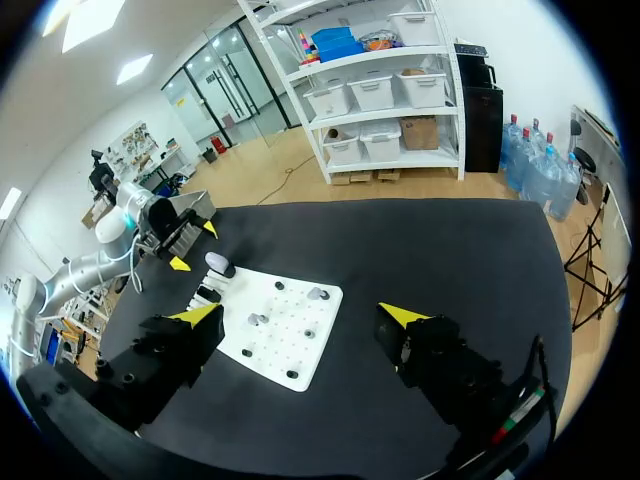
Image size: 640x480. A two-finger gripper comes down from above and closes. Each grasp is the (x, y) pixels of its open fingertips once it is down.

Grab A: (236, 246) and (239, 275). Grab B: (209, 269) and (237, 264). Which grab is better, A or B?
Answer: B

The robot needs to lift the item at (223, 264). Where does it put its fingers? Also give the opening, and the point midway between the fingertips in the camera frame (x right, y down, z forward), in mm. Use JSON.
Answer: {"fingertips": [[216, 278], [228, 257]], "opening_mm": 48, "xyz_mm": [-162, 67, 381]}

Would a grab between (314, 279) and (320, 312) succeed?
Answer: Yes

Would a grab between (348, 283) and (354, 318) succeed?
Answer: No

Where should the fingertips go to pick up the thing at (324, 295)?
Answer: [[316, 279], [319, 311]]

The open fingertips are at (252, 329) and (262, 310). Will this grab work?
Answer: Yes

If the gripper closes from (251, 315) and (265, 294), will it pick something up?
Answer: No

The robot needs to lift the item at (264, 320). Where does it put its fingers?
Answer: [[252, 332], [266, 309]]

